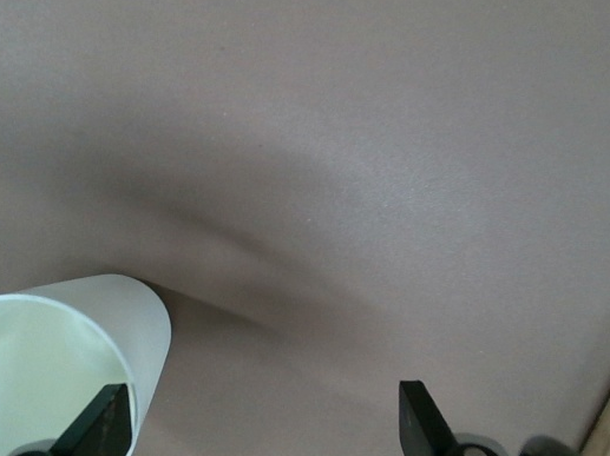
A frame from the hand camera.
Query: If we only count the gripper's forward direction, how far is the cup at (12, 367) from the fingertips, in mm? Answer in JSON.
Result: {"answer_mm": 27}
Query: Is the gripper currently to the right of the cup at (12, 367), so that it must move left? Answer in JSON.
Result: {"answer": true}
